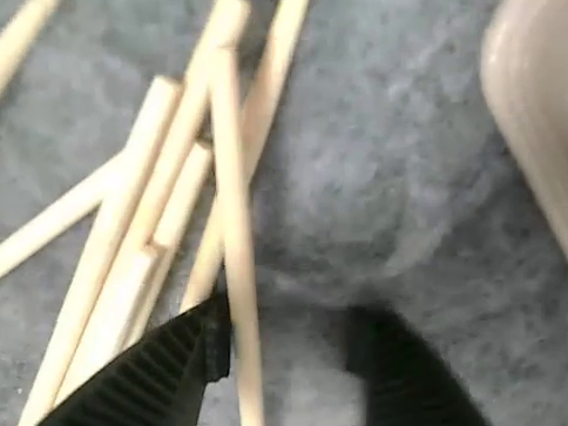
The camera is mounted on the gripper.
How far away does the surface at x=173, y=176 sit from the point where this was shot? Approximately 100 millimetres.
Can you tell if the surface at x=11, y=53 is more than 60 millimetres away from the camera? (Y/N) Y
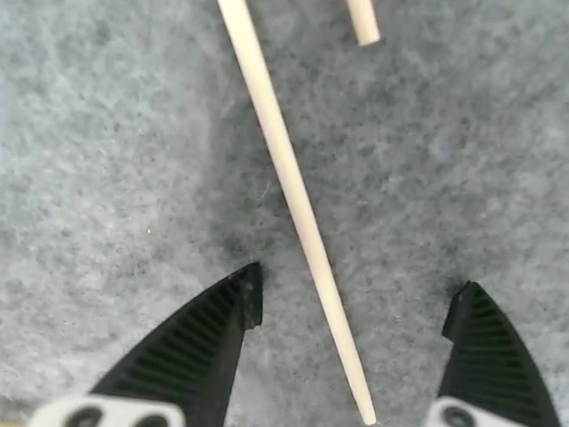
How far away does the surface at x=274, y=306 sit from the point where this was shot? Approximately 122 millimetres.
Can you tell if the surface at x=48, y=20 is more than 48 millimetres away from the camera? (Y/N) Y
